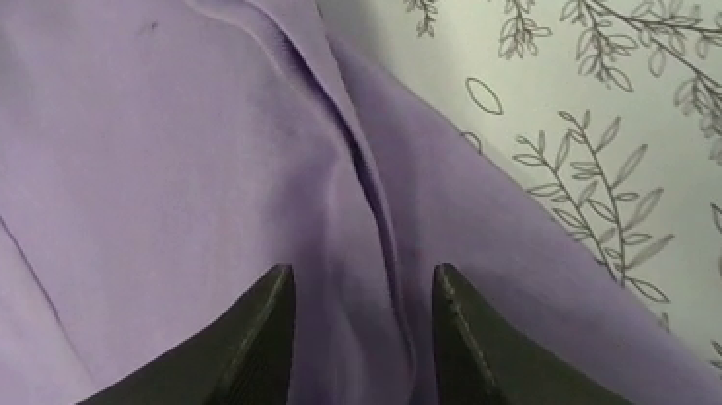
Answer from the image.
the lavender cloth seen at (144, 127) left or right of hand	left
